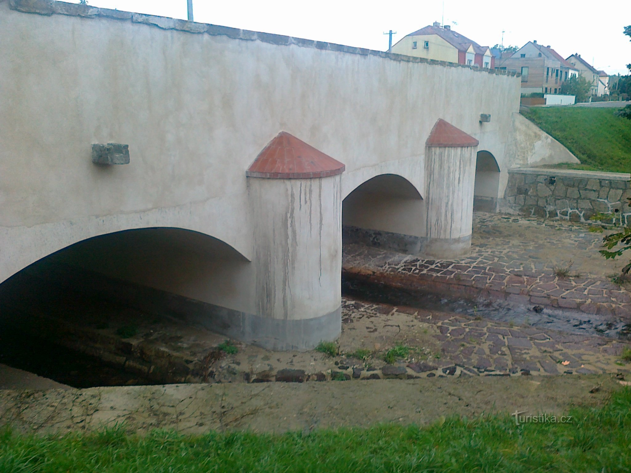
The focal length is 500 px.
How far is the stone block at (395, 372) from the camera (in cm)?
721.9
